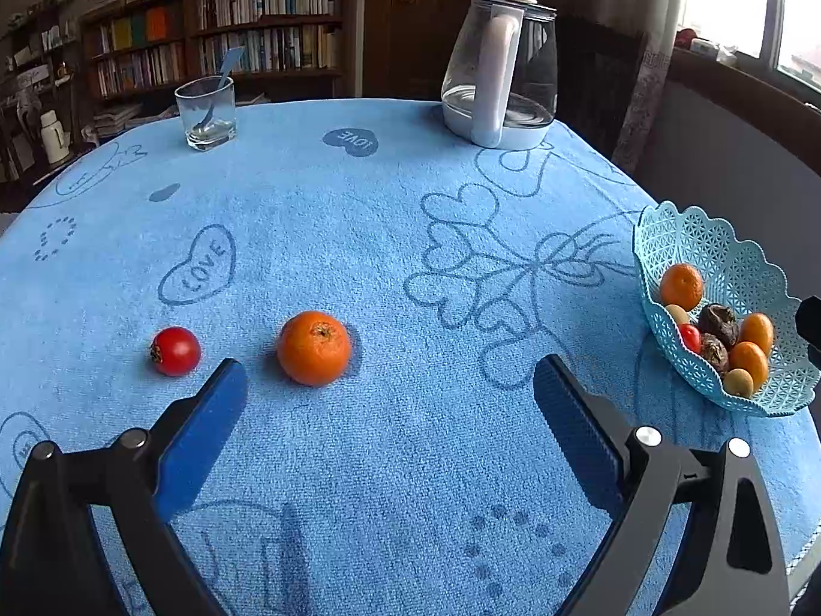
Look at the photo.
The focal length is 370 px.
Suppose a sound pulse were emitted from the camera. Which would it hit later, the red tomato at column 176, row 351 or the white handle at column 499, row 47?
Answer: The white handle
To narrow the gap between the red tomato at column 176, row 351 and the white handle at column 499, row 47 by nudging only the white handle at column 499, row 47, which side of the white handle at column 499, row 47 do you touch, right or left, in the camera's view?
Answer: Right
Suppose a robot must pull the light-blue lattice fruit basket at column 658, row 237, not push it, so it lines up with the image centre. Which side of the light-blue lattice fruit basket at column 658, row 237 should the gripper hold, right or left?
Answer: Left
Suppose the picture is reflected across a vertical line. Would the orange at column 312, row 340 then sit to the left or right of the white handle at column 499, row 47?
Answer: Right
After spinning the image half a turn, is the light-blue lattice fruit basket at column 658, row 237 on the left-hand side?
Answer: Yes
